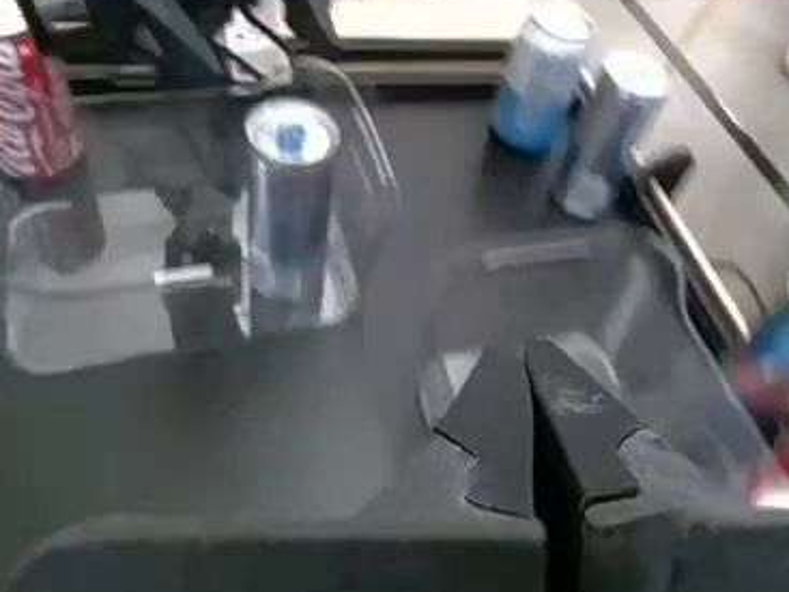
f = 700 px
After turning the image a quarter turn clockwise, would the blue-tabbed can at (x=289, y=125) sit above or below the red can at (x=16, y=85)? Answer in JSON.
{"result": "below"}
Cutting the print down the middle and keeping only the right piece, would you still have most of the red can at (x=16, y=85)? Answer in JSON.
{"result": "no"}
